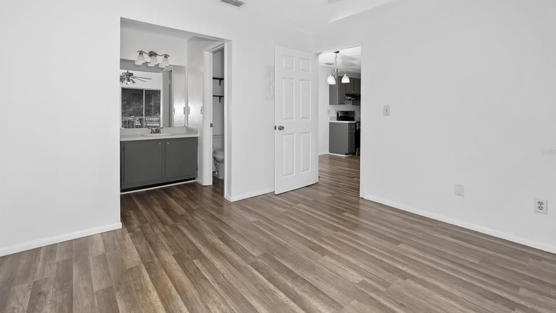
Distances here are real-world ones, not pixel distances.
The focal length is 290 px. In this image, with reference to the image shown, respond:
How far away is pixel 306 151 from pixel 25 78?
11.1ft

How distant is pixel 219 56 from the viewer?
5.00m

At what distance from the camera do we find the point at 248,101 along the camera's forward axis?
3.87 m

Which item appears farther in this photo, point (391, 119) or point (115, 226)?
point (391, 119)

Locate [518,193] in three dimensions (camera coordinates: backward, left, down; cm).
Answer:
(-265, -215, 33)

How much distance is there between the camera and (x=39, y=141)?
7.93 ft

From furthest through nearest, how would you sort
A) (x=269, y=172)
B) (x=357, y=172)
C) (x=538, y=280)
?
(x=357, y=172), (x=269, y=172), (x=538, y=280)

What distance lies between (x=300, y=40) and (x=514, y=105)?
9.23 ft

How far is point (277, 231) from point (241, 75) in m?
2.08

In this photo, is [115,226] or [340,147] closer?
[115,226]

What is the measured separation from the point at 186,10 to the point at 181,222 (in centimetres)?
234

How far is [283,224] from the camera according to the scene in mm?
3037

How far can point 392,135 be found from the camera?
3.60 meters

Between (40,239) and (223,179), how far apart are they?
9.16ft

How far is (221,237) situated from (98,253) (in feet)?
3.29

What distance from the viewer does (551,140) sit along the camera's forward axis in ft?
8.06

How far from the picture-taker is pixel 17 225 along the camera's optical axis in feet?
7.76

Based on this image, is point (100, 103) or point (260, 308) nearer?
point (260, 308)

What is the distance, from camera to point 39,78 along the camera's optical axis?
7.79 ft

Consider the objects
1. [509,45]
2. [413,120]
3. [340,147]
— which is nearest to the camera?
[509,45]

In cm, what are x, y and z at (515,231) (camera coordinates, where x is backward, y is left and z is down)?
(-268, -214, 68)

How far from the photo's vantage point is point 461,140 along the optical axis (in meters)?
2.97

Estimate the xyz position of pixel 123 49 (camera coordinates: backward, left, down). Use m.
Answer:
(-4.18, 2.27, -1.57)
